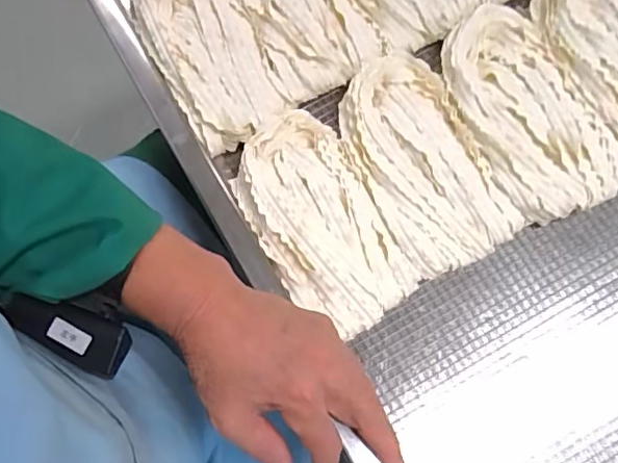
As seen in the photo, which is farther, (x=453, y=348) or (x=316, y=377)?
(x=453, y=348)

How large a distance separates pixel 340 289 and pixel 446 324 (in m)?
0.082

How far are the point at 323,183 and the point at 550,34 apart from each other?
203 mm

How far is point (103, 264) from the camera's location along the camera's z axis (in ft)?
1.058

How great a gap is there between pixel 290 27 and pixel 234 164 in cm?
10.9

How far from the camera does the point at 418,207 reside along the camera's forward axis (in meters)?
0.418

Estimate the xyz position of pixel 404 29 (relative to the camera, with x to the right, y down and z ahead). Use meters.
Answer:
(0.069, -0.148, 0.463)

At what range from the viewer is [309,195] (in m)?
0.419

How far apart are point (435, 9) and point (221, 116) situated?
0.581 ft

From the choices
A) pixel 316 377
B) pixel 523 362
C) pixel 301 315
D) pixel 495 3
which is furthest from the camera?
pixel 495 3

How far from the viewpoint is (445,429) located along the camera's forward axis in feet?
1.323

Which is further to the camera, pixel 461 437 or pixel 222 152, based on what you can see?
pixel 222 152

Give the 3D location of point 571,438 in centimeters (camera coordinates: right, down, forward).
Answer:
(17.5, 14.0, 40.5)

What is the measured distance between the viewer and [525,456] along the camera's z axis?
401mm

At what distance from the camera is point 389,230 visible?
416 millimetres

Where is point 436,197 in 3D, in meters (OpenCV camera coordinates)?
(0.086, -0.022, 0.422)

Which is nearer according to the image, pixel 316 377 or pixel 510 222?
pixel 316 377

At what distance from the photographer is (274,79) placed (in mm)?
450

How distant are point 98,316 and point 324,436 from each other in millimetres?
150

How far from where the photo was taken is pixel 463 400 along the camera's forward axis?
1.342ft

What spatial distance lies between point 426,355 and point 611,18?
277mm

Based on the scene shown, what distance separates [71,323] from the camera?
1.116ft

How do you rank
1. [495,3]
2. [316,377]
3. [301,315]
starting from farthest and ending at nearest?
[495,3], [301,315], [316,377]
